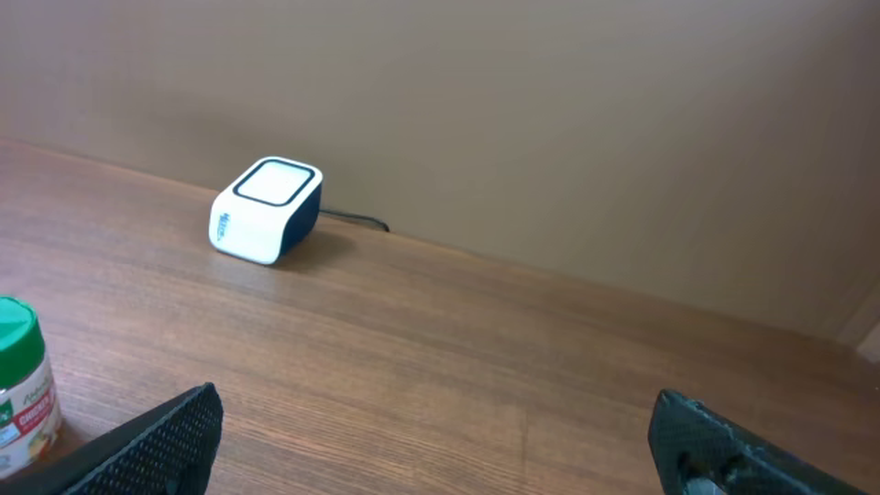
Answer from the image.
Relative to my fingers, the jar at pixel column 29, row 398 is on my left.
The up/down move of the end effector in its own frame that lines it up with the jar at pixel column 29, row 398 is 10.4 cm down.
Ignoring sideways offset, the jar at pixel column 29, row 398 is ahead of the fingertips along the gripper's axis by 11.1 cm.
